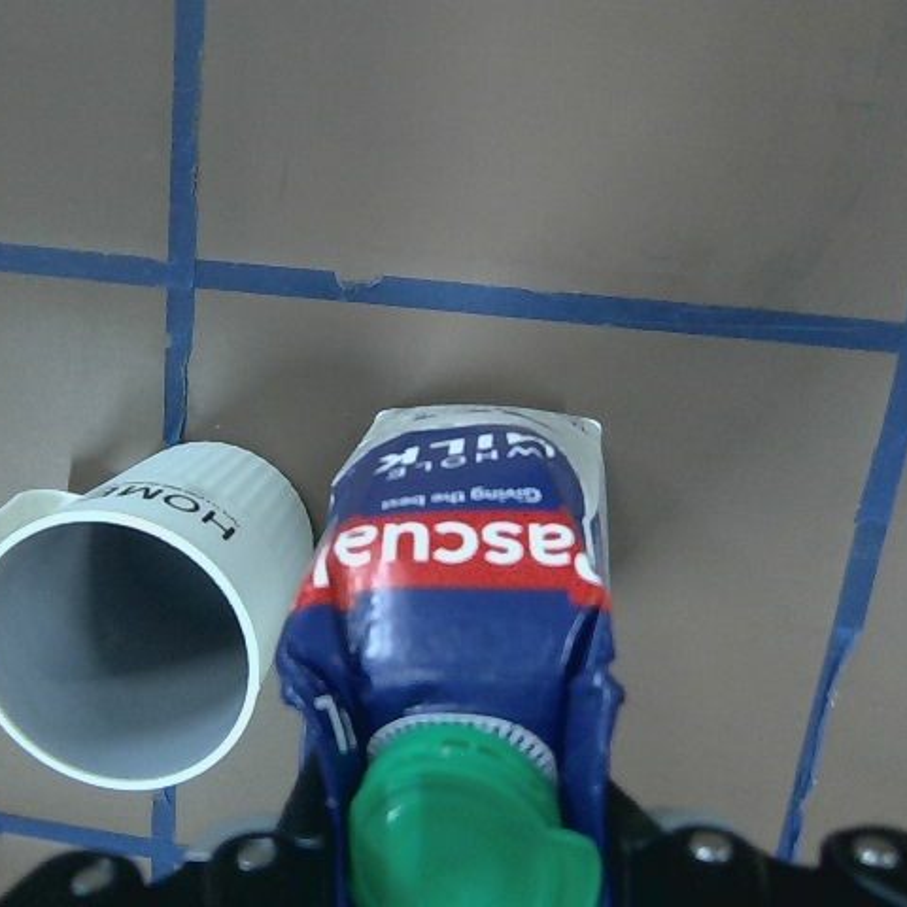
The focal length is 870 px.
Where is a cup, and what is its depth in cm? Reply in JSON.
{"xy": [119, 609], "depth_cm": 31.5}
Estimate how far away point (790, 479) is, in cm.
29.5
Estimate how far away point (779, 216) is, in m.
0.276
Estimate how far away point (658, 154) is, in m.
0.276
